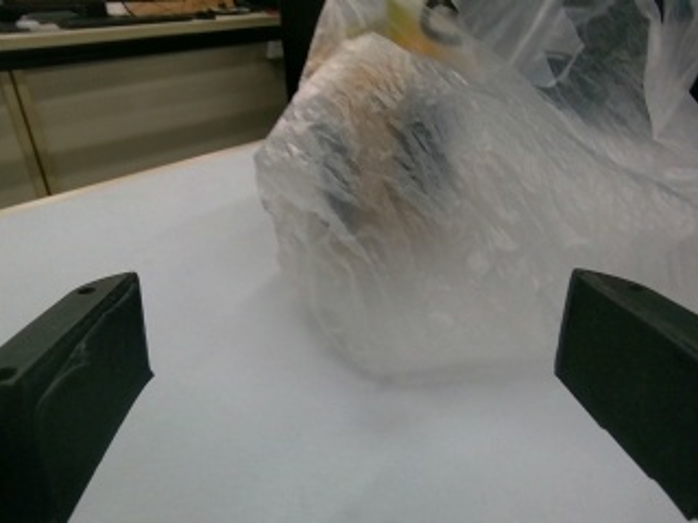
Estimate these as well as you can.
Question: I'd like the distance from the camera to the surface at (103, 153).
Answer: Somewhere near 1508 millimetres.

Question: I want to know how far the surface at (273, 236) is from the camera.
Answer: Depth: 360 millimetres.

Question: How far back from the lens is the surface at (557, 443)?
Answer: Maybe 206 millimetres.

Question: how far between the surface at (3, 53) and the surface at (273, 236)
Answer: ~913 millimetres

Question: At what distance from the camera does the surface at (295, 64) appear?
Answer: Close to 1493 millimetres.

